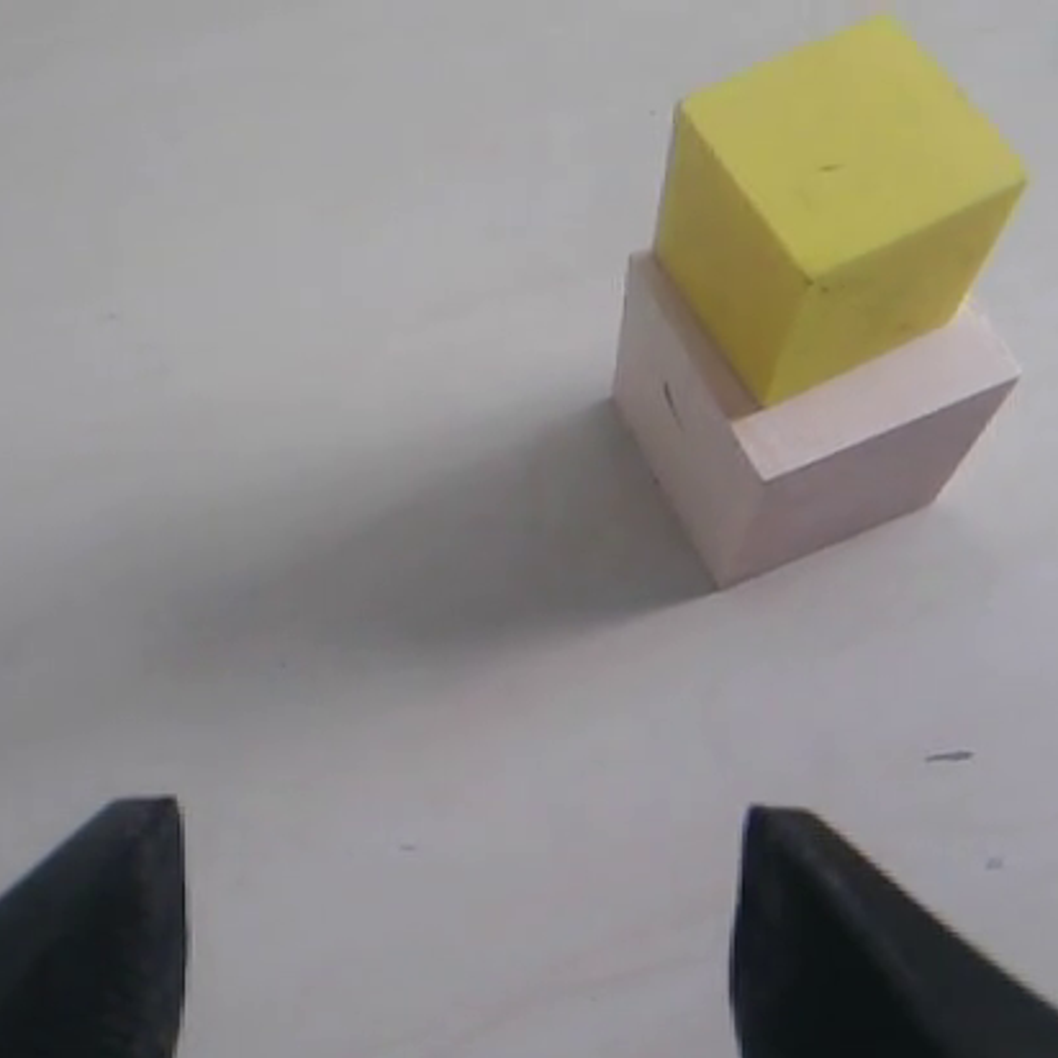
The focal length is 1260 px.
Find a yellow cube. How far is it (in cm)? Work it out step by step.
Position in the image: (838, 204)
Edge pixels: (673, 281), (987, 124)
Span in pixels = √((987 − 673)² + (281 − 124)²) = 351 px
Real span ≈ 8.5 cm
Depth = focal length × real span / span in pixels = 1260 × 8.5 / 351 = 30.5 cm
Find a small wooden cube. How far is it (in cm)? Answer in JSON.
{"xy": [769, 486], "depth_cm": 33.6}
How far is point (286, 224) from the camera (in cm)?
46.8
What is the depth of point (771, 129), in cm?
30.0
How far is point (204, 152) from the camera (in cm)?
48.4
